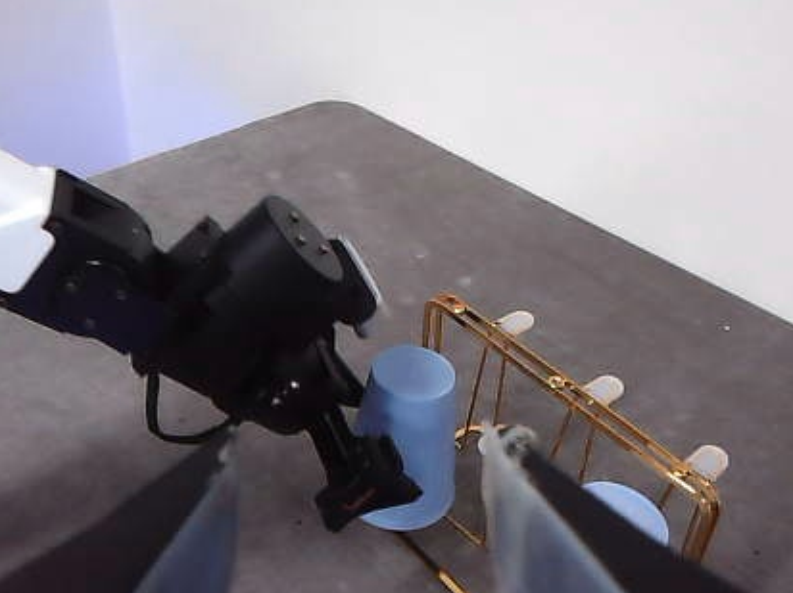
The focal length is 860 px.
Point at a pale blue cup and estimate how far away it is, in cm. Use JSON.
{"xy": [408, 405], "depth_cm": 54.1}
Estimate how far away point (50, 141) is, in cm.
153.3
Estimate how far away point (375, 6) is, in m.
1.088
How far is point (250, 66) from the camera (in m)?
1.327
